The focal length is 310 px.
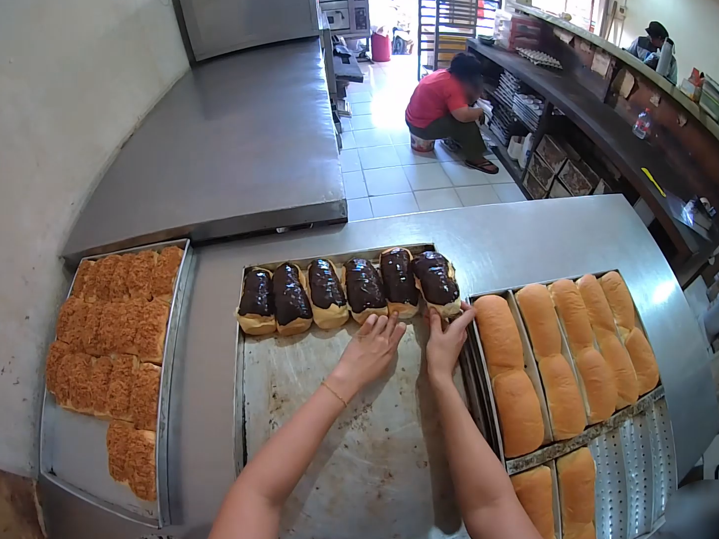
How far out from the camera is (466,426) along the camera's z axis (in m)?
0.366

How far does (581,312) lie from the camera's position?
435 mm

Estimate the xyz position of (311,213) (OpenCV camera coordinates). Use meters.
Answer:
(-0.104, -0.122, 0.654)

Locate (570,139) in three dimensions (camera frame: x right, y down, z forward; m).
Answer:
(1.260, -0.750, 1.367)

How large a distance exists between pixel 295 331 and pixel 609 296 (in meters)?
0.625

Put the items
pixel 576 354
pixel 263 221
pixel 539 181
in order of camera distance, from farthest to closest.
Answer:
pixel 539 181, pixel 263 221, pixel 576 354

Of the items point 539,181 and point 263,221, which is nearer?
point 263,221

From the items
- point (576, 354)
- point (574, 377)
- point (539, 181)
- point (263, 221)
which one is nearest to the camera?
point (574, 377)

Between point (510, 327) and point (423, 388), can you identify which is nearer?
point (510, 327)

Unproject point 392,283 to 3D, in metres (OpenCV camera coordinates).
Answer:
(0.059, 0.026, 0.554)

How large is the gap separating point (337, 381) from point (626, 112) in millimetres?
2179

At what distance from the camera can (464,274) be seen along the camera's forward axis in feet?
2.006

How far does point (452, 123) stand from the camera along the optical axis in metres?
1.789

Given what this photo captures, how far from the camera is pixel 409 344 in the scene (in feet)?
1.744

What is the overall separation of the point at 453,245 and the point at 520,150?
164.8 cm

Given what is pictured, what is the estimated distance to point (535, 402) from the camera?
369 millimetres

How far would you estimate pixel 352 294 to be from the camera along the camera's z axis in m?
0.546

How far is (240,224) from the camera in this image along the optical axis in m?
0.674

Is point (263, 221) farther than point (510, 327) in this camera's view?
Yes

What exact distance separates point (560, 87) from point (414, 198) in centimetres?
116.8

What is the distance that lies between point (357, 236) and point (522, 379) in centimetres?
45.1

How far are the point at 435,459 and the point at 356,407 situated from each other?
0.532 ft

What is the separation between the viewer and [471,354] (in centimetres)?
47.6
